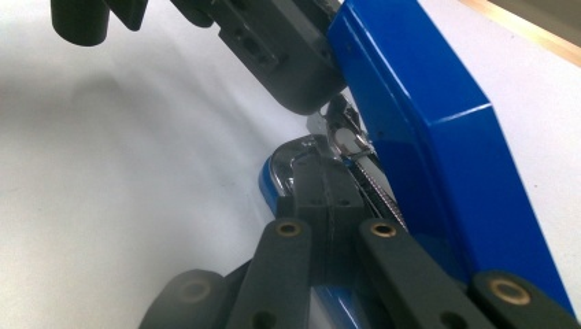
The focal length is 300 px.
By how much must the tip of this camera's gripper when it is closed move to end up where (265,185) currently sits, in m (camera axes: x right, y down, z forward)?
(-0.020, 0.003, 0.017)

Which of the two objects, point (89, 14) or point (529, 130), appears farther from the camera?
point (529, 130)

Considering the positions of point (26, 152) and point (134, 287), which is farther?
point (26, 152)

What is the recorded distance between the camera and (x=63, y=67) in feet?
0.587

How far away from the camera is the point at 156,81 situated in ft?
0.585

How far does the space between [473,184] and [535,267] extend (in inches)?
0.83

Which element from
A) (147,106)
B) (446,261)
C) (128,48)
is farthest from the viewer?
(128,48)

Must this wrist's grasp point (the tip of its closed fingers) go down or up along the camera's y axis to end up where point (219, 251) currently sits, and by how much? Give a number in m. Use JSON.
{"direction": "down", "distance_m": 0.027}

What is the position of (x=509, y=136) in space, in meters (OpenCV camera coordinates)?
(0.128, -0.016, 0.173)

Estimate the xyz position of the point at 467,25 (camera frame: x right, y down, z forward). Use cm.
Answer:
(15.9, -12.4, 26.4)

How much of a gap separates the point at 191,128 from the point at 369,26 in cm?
11.0

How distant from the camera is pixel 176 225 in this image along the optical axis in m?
0.121

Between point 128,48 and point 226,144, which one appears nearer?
point 226,144

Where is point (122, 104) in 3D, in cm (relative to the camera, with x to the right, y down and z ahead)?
(-9.2, -3.3, 16.3)

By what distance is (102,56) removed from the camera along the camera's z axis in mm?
189

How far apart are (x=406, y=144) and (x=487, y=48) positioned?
0.745ft

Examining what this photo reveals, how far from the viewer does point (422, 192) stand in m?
0.076

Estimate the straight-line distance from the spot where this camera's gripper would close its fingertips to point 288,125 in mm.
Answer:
59

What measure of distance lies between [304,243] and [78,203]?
110mm

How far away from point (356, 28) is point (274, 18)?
2.3 centimetres

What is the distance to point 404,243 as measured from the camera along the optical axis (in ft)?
0.201

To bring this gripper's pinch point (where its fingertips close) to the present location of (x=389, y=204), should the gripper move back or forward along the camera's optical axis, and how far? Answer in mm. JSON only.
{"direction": "back", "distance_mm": 19}

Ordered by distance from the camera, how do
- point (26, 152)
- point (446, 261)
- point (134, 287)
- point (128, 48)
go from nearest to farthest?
1. point (446, 261)
2. point (134, 287)
3. point (26, 152)
4. point (128, 48)

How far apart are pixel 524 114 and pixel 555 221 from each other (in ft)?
0.264

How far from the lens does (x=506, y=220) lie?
0.072 m

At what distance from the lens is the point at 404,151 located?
76 millimetres

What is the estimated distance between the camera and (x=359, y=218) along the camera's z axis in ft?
0.244
